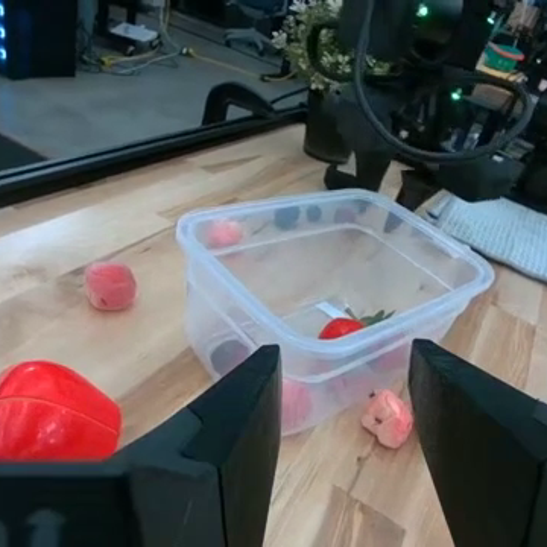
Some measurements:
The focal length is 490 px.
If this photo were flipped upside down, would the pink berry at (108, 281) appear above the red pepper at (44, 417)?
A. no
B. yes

A

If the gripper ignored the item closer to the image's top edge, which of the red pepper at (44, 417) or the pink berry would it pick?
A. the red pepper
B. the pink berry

A

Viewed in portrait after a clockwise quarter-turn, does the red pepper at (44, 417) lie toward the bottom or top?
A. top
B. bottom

A

